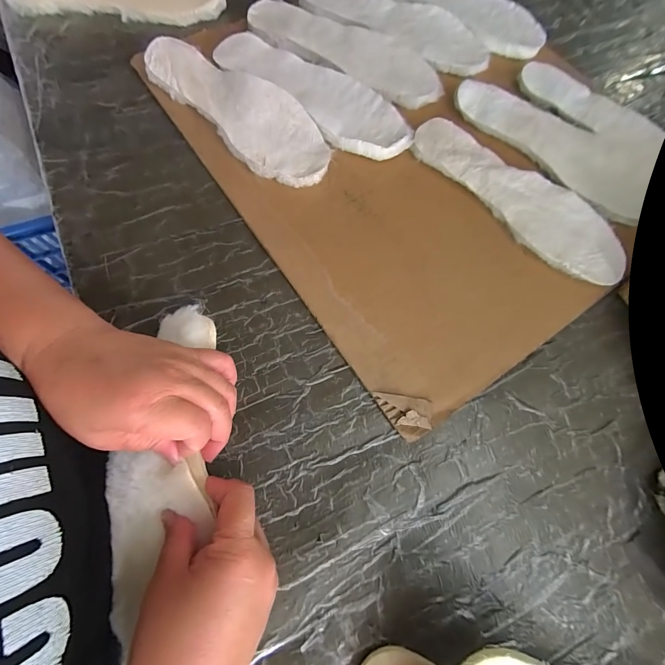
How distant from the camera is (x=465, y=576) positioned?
0.882 ft

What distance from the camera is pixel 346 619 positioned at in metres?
0.25

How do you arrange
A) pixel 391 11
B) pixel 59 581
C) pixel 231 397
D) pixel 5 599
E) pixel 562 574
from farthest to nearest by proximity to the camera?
1. pixel 391 11
2. pixel 562 574
3. pixel 231 397
4. pixel 59 581
5. pixel 5 599

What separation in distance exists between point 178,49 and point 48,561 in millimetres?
542

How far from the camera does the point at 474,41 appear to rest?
1.507ft

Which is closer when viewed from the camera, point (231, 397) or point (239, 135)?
point (231, 397)

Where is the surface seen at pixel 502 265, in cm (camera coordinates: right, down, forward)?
(19.0, -7.4, 36.5)

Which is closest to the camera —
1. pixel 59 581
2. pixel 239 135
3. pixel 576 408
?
pixel 59 581

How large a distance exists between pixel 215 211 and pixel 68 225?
15.3 cm

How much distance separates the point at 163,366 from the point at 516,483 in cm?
31.2

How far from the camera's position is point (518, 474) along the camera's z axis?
0.30 meters

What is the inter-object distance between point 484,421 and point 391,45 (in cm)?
50.6

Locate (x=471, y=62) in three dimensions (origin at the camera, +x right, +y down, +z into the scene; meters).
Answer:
(0.189, -0.367, 0.445)

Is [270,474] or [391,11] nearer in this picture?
[270,474]

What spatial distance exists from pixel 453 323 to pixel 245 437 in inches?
9.26

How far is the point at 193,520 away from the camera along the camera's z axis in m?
0.23

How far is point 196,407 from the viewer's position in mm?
217

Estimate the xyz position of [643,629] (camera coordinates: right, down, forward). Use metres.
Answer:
(0.248, 0.237, 0.262)

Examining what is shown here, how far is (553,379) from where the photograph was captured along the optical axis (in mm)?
334

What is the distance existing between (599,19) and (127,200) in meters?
0.77

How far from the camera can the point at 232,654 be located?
173 millimetres

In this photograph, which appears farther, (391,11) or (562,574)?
(391,11)

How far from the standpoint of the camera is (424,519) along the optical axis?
0.927ft
